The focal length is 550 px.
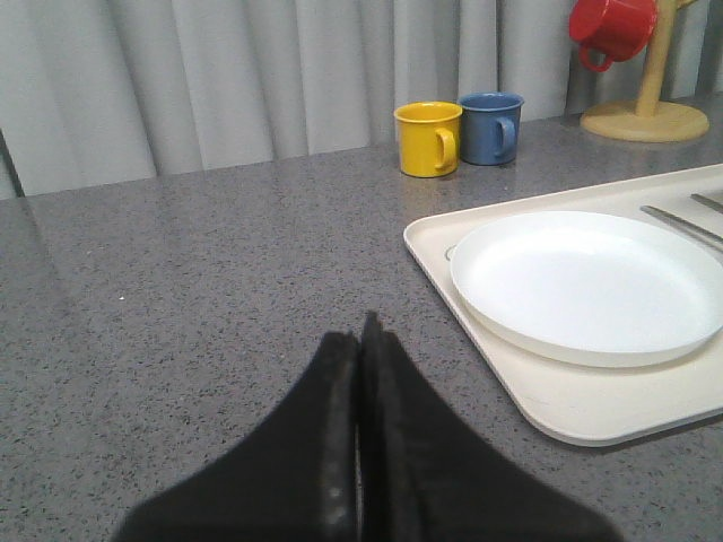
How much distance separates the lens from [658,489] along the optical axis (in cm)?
26.4

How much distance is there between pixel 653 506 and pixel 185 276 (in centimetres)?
36.8

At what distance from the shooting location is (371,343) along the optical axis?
4.51 inches

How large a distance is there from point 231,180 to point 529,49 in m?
0.43

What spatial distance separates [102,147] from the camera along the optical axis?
656mm

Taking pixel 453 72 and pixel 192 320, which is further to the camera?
pixel 453 72

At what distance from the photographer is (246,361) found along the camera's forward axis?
36.6cm

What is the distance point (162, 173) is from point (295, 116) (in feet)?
0.60

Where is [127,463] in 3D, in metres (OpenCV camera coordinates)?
(-0.126, 0.117, 0.300)

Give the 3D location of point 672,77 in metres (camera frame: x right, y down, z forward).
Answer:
(0.457, -0.249, 0.823)

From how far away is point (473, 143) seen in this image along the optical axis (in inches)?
25.35

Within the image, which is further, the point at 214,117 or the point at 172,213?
the point at 214,117

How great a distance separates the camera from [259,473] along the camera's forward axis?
0.07 meters

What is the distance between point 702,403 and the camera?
30.6 cm

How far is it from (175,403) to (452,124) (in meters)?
0.41

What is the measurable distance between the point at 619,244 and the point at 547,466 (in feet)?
0.77

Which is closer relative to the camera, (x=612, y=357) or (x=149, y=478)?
(x=149, y=478)

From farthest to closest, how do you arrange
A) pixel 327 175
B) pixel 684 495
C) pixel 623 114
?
pixel 623 114 → pixel 327 175 → pixel 684 495

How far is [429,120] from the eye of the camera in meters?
0.65

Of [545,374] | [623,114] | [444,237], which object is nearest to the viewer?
[545,374]

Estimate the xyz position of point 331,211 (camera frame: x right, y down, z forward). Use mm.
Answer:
(-32, -35, 568)

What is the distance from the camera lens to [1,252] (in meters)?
0.54

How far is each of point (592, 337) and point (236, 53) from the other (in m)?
0.50
